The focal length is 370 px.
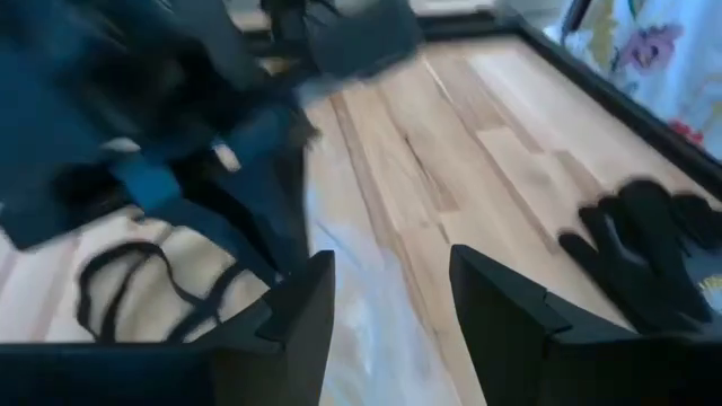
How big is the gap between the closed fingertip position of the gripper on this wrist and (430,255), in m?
0.204

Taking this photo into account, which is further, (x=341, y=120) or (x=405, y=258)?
(x=341, y=120)

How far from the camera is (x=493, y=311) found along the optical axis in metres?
0.081

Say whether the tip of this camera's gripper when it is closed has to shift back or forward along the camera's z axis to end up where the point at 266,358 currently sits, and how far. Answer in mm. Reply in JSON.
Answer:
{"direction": "back", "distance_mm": 56}

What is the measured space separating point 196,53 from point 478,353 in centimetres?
12.1

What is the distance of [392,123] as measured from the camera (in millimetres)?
433

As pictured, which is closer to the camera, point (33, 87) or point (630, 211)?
point (33, 87)

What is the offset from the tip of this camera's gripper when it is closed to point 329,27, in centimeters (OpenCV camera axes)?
(-1.9, -7.3, 0.3)

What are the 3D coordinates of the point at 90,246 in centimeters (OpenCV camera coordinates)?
(-22.6, 3.6, 30.7)

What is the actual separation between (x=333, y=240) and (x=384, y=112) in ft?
0.663

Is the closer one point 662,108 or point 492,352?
point 492,352

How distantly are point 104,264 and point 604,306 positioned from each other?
1.289ft

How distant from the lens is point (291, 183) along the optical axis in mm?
158

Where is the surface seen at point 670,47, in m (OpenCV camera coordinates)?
(0.910, -0.453, 1.061)

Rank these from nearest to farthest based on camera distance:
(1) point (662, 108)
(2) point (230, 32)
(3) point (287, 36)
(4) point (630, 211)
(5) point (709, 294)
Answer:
(2) point (230, 32) < (5) point (709, 294) < (4) point (630, 211) < (3) point (287, 36) < (1) point (662, 108)

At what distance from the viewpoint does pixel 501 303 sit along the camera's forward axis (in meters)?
0.077

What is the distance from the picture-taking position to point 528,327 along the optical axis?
68 millimetres

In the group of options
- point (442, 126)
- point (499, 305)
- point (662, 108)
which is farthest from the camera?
point (662, 108)

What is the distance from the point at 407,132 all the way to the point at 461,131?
0.207 ft

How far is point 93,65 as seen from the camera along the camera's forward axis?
0.085 metres

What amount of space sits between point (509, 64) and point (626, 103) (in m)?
0.163

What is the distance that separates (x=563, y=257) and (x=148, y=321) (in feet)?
1.076

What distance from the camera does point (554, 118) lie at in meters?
0.444

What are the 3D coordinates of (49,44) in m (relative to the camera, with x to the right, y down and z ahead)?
(-0.067, -0.035, 0.079)

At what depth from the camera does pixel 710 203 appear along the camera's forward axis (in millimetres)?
345

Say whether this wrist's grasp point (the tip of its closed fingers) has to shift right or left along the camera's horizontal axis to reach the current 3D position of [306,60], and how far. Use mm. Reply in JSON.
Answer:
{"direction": "left", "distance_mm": 27}

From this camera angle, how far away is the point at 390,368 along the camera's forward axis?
244 mm
